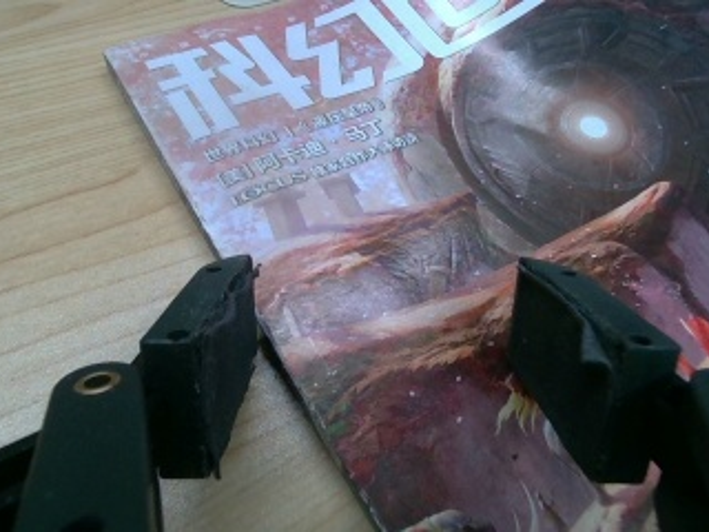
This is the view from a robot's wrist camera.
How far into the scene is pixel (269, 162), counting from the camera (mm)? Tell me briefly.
Maybe 126 millimetres.
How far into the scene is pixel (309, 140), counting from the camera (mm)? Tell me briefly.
Maybe 131 millimetres.
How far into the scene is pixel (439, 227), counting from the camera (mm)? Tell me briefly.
Maybe 112 millimetres.
